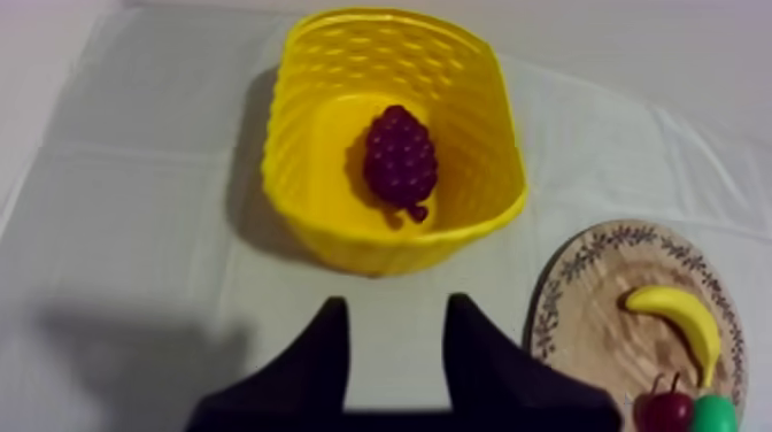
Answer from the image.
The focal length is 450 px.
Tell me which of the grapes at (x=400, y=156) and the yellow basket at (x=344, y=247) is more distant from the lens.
That's the grapes.
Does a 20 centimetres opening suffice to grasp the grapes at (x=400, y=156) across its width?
yes
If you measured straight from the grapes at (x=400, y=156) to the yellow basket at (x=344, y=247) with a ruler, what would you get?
About 12.8 centimetres.
